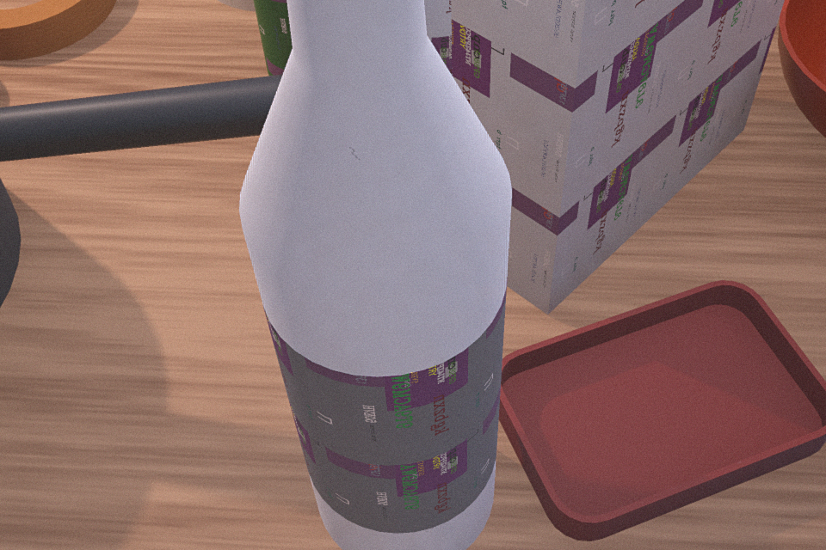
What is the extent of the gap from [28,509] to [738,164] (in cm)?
39.1

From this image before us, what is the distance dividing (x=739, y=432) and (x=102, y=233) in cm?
33.1

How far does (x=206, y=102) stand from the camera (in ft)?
1.214

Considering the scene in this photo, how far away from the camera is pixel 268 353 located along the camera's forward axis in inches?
18.28

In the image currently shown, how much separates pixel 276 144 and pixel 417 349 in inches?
2.72

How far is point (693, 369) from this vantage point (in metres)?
0.446

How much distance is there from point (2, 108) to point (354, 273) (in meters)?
0.225

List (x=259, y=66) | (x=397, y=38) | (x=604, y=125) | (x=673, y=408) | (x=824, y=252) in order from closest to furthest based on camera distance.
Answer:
1. (x=397, y=38)
2. (x=604, y=125)
3. (x=673, y=408)
4. (x=824, y=252)
5. (x=259, y=66)

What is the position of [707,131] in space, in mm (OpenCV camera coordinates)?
(150, -73, 498)

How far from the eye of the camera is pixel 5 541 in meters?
0.411

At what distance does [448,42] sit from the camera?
44.3 centimetres

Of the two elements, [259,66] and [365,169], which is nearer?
[365,169]

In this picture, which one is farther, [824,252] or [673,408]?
[824,252]

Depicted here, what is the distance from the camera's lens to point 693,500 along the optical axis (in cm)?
40.8

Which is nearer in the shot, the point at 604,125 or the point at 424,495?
the point at 424,495

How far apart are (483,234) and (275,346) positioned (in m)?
0.085

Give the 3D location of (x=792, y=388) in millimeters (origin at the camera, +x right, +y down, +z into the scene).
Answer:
(170, 51, 438)

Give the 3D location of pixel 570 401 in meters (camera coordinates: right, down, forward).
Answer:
(0.070, 0.057, 0.438)

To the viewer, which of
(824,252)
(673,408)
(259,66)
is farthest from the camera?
(259,66)

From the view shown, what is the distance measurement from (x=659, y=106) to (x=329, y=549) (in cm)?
23.7

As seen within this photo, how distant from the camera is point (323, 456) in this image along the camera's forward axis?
335mm

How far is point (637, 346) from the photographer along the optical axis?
1.493 ft

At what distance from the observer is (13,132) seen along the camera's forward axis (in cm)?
39.0
